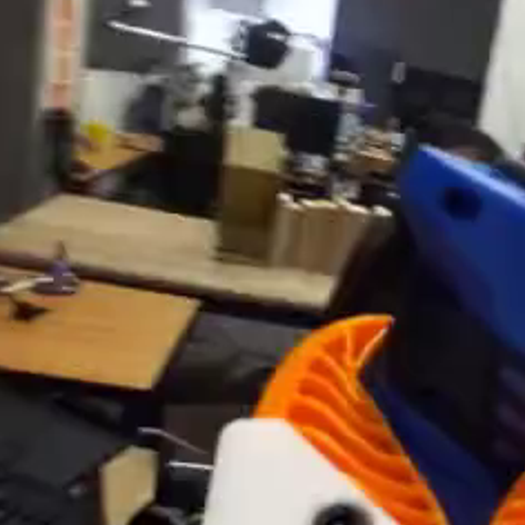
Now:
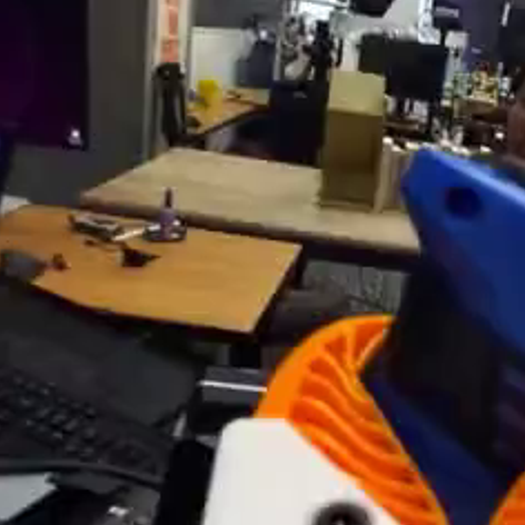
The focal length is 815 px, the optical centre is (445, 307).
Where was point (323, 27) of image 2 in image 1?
[219, 79]
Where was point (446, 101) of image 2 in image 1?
[340, 155]
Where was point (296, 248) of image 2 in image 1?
[195, 302]
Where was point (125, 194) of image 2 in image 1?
[15, 244]
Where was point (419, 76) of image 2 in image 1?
[314, 130]
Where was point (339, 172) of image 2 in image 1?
[234, 225]
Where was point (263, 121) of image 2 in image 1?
[153, 169]
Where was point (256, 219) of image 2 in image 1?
[153, 272]
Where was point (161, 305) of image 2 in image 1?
[53, 361]
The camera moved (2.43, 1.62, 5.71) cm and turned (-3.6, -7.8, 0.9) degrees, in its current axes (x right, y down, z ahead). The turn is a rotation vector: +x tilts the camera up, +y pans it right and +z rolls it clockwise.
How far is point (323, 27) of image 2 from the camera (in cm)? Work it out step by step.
In image 1: (219, 79)
Lens distortion: small
With the camera's turn undone = (219, 79) rotated by (3.6, 7.8, -0.9) degrees = (328, 33)
Shift in y = 33 - 27 = 6 px, too small to triangulate
Depth ~ 579.0 cm
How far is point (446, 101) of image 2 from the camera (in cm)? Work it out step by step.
In image 1: (340, 155)
Lens distortion: small
With the camera's turn undone = (340, 155) rotated by (3.6, 7.8, -0.9) degrees = (448, 104)
Shift in y = 104 - 101 = 3 px, too small to triangulate
Depth ~ 556.8 cm
